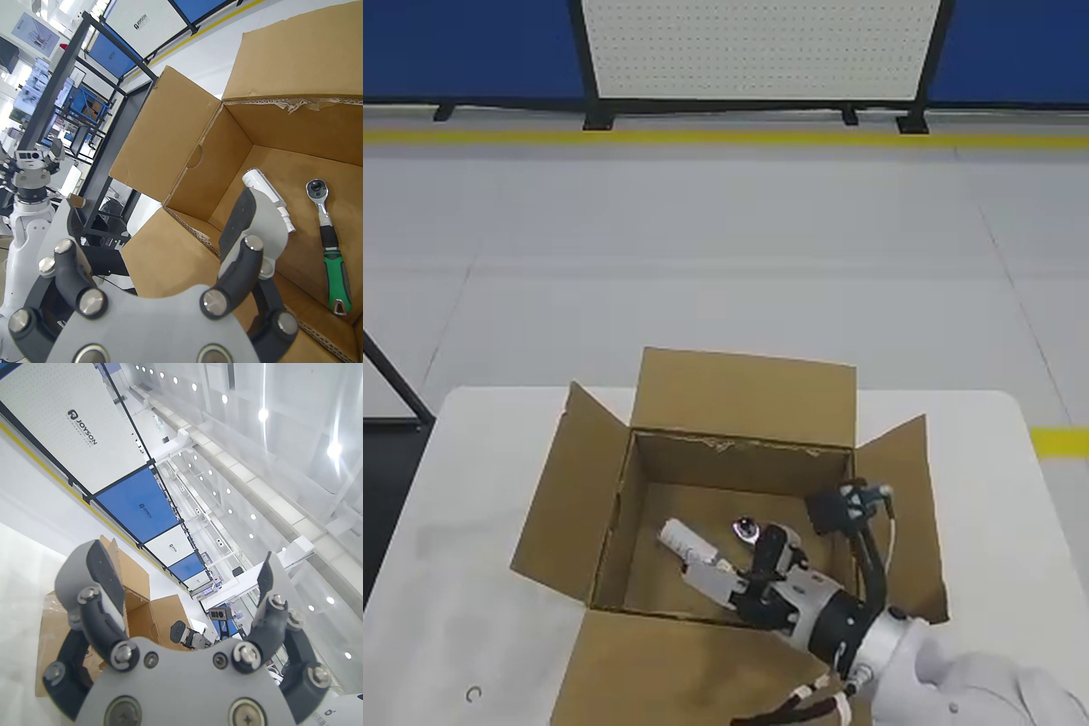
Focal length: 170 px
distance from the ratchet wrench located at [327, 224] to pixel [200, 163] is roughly 9.0 inches
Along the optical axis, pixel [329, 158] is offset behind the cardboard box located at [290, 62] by 2.8 inches.
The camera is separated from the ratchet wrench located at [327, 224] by 10.8 inches.
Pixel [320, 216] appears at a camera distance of 11.2 inches.
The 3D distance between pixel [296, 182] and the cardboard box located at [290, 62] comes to 8.1 inches.
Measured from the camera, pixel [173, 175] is 13.1 inches away.
